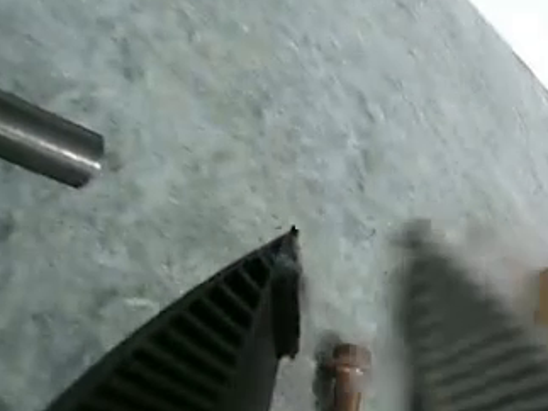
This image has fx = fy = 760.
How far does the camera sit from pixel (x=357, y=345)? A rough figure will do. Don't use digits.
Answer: Twenty-eight centimetres.
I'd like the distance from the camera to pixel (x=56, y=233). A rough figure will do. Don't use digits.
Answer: Twenty-three centimetres.
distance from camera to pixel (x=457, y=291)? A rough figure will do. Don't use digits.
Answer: Twelve centimetres.
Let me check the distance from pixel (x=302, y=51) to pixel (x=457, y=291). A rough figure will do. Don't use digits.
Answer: Twenty-four centimetres.
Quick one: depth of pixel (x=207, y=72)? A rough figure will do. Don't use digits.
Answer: Twenty-nine centimetres.
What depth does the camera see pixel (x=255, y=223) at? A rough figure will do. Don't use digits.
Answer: Twenty-eight centimetres.
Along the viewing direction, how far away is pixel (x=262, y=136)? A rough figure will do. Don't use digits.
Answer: Thirty centimetres.
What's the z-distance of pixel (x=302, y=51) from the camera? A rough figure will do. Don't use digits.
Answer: Thirty-four centimetres.
